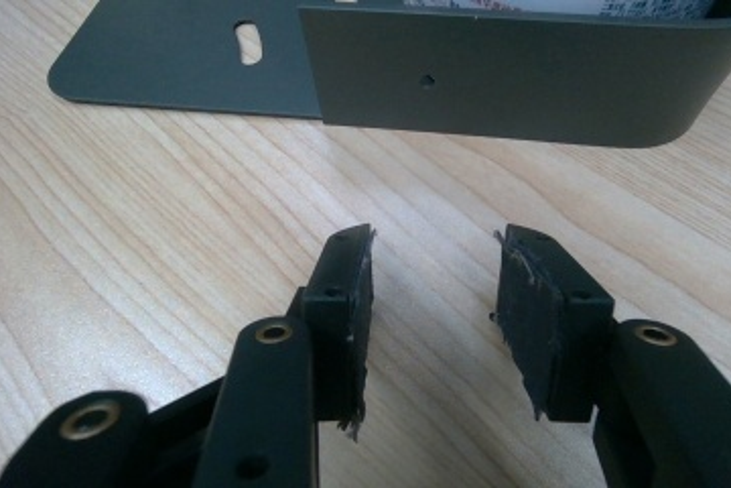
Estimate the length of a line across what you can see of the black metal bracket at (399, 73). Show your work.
True size ≈ 21.3 cm
Opposite edges: (49, 73), (727, 73)
Apparent size = 727 − 49 = 678 px
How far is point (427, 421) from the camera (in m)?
0.10
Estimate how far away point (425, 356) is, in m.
0.11
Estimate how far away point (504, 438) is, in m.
0.10
